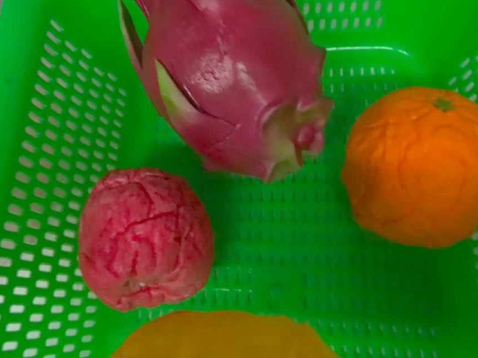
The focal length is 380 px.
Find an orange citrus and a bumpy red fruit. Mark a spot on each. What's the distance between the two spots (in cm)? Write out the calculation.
Orange citrus: pixel (422, 167), depth: about 16.3 cm
Bumpy red fruit: pixel (146, 240), depth: about 17.3 cm
Difference across the image: about 12.5 cm
Depth difference = 17.3 - 16.3 = 1.0 cm
Distance = sqrt(difference across the image^2 + depth difference^2) = sqrt(12.5^2 + 1.0^2) = 12.5 cm
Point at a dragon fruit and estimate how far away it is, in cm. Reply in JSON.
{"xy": [221, 76], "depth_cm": 17.1}
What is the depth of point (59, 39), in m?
0.201
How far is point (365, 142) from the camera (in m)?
0.182
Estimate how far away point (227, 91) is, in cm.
17.2
